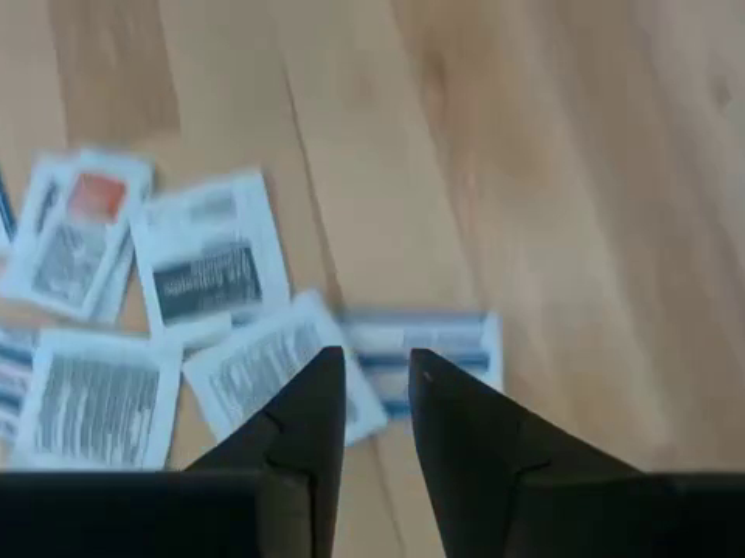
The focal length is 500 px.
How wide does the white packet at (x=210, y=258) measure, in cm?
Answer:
5.1 centimetres
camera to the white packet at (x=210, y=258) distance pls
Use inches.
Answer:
6.9 inches
